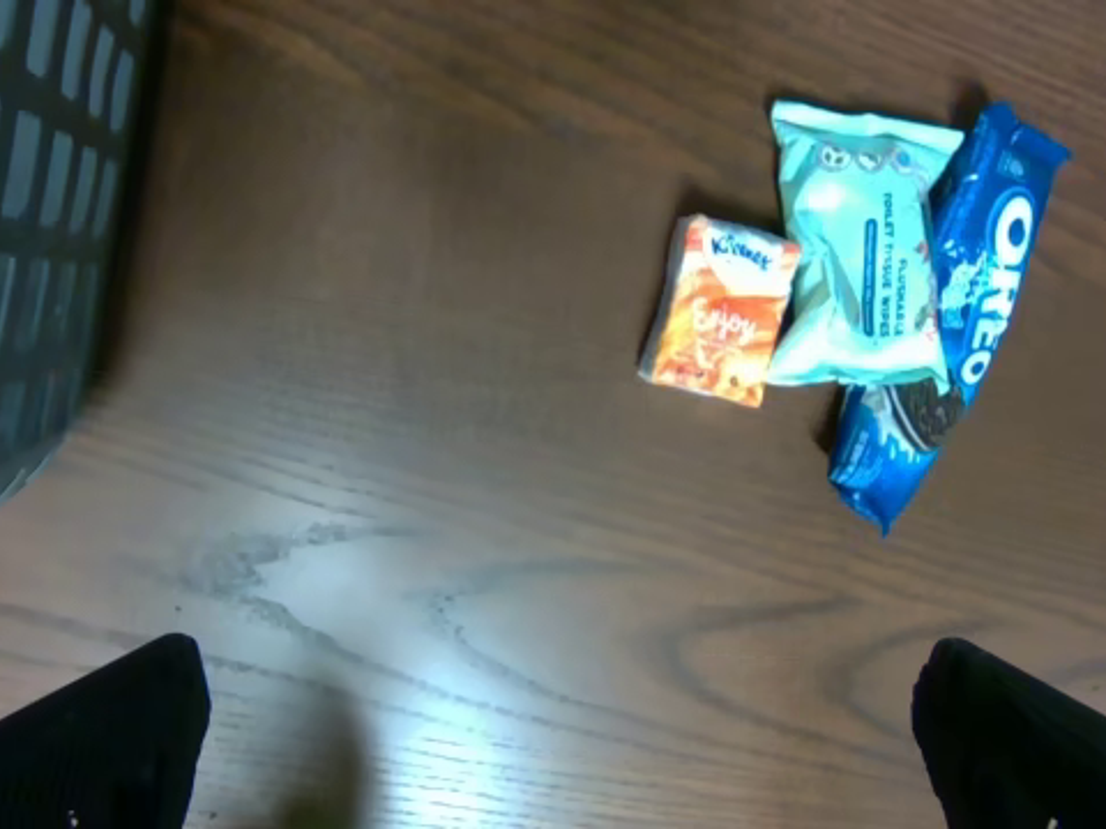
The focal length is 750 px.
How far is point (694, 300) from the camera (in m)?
0.309
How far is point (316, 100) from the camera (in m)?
0.304
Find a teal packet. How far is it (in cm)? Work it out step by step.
Location: (865, 162)
Edge pixels: (863, 382), (867, 113)
Size in the image = sqrt((867 - 863)^2 + (382 - 113)^2) = 269 px
True size ≈ 11.7 cm
Distance from the camera = focal length * true size / size in the image = 750 * 11.7 / 269 = 32.6 cm
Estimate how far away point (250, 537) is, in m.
0.323
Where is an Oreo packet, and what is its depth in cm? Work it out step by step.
Location: (897, 422)
Edge pixels: (859, 511), (1027, 127)
Size in the image = sqrt((1027 - 859)^2 + (511 - 127)^2) = 419 px
True size ≈ 18.6 cm
Distance from the camera = focal length * true size / size in the image = 750 * 18.6 / 419 = 33.3 cm
